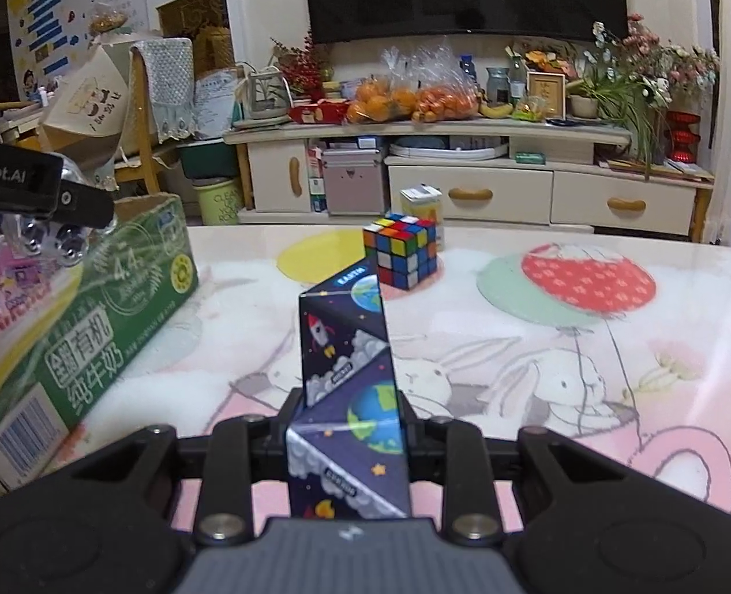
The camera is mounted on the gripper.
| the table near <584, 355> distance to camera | 26.8 cm |
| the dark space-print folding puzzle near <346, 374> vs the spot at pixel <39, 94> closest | The dark space-print folding puzzle near <346, 374> |
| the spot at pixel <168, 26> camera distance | 142.7 cm |
